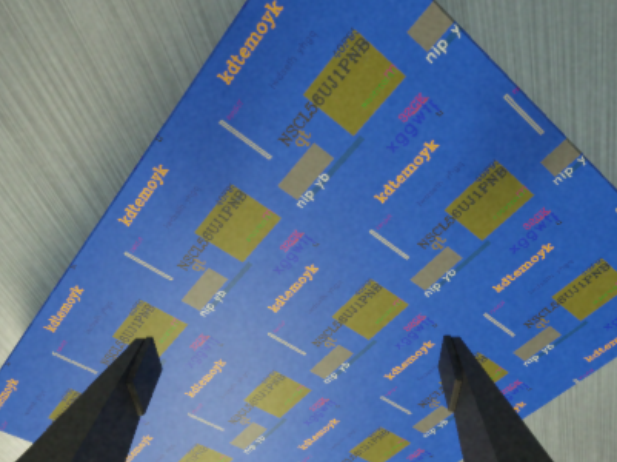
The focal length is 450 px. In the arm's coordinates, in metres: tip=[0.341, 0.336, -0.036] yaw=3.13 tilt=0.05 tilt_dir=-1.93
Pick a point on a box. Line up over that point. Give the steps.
Box: at (340, 254)
Spot straight below the gripper: (304, 288)
Error right in the picture ≈ 0.013 m
Error up in the picture ≈ 0.015 m
Picture right, in the arm's axes = (cos(yaw), sin(yaw)) = (cos(3.13), sin(3.13)) = (-1.000, 0.012)
Picture up, in the arm's axes = (-sin(yaw), cos(yaw)) = (-0.012, -1.000)
Move = error right × picture right + error up × picture up = 0.013 × (-1.000, 0.012) + 0.015 × (-0.012, -1.000) = (-0.013, -0.015) m
Target = tip + move = (0.341, 0.336) + (-0.013, -0.015) = (0.328, 0.321) m
Length of the move = √((-0.013)² + (-0.015)²) = 0.01985 m
Already lined up (within 0.02 m)? 0.01985 < 0.02, so yes
